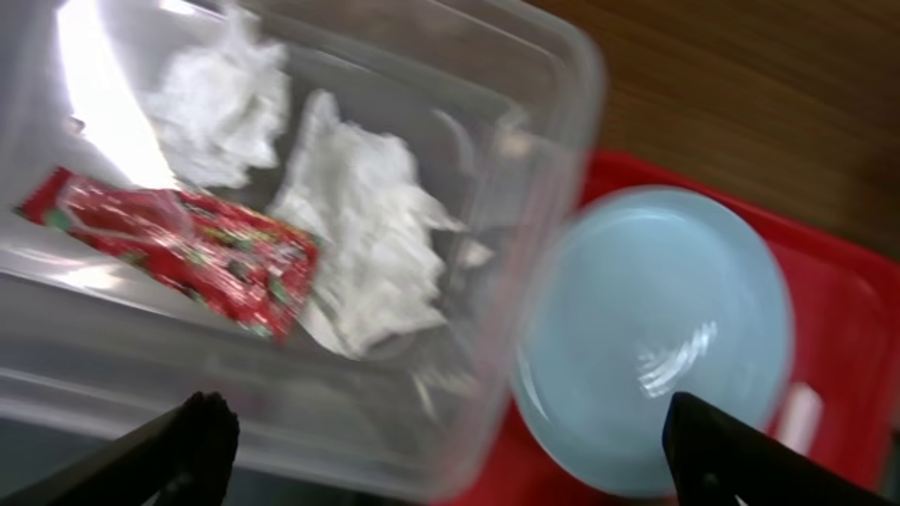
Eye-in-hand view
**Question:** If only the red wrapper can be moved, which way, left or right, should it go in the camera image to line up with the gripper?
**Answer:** right

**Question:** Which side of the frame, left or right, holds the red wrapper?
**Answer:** left

